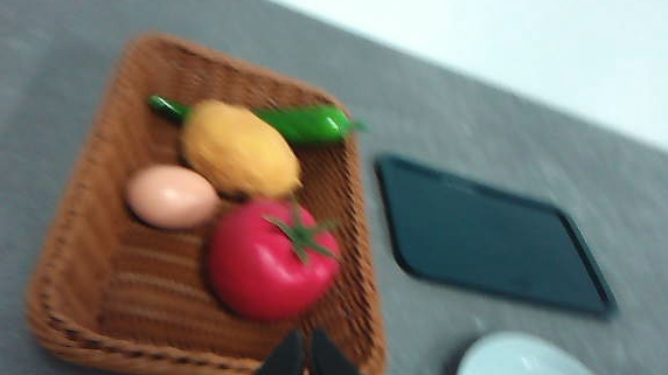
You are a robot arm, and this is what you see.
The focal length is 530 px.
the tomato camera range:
30.5 centimeters.
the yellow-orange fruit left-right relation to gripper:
Left.
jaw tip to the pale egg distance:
24.3 centimeters.
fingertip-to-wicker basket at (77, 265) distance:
20.9 centimeters.
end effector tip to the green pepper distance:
32.8 centimeters.
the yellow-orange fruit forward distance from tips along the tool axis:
26.5 centimeters.
